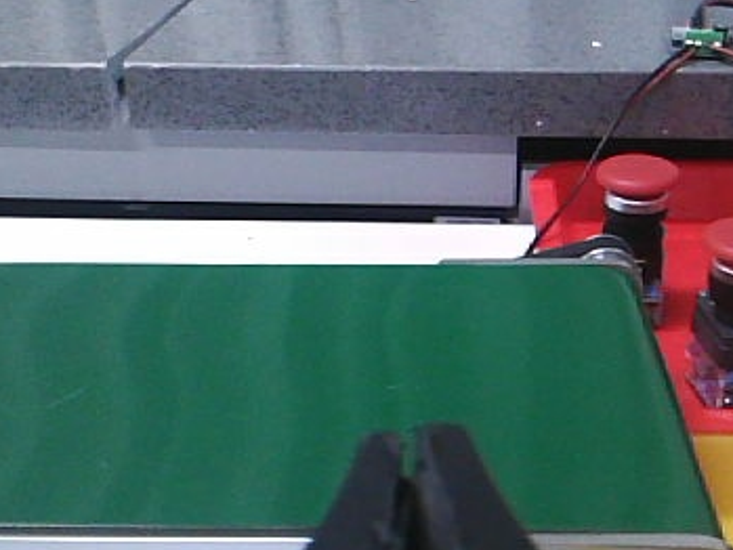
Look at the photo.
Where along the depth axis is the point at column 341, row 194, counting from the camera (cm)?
61.2
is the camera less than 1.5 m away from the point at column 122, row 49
yes
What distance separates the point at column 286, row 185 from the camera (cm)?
61.1
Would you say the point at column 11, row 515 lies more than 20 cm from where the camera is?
yes
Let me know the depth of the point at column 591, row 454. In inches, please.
11.9
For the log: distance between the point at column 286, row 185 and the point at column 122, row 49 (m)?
0.122
